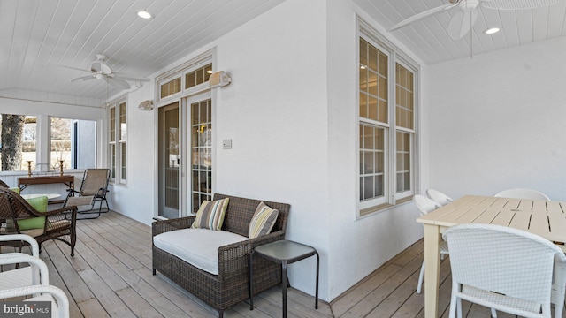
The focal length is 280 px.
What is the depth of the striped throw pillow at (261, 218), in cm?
259.0
